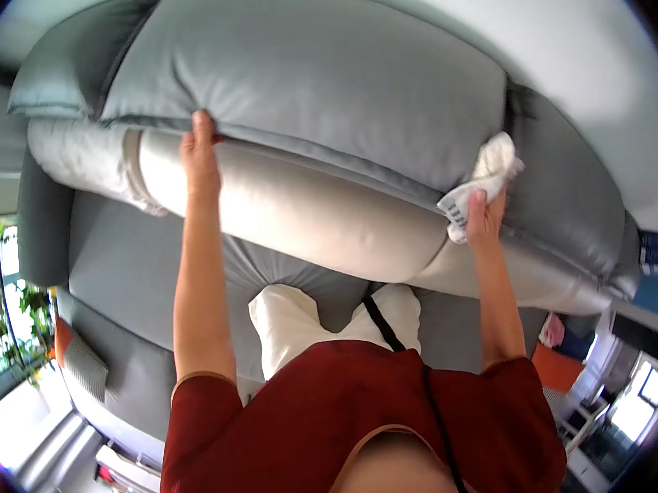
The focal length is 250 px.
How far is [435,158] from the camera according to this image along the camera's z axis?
256 mm

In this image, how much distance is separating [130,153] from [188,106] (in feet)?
0.81

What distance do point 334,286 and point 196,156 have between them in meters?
0.57

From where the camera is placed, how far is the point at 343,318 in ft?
2.59

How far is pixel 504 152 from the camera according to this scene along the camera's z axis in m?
0.22

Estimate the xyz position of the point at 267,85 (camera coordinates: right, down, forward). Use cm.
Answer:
(-6.2, -16.8, 22.0)

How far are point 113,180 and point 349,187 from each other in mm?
517

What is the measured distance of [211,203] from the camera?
1.003 feet

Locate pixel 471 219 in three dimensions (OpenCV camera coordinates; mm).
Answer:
(181, -33, 283)

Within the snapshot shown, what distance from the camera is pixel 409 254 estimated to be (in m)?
0.48

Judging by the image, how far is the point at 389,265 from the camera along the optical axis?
510 mm

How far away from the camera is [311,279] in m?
0.77

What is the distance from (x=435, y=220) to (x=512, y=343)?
252 mm

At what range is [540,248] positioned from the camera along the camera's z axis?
1.169ft

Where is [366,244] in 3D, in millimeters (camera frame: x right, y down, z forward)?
(68, -4, 458)

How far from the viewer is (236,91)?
22.9 cm

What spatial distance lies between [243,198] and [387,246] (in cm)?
27.3
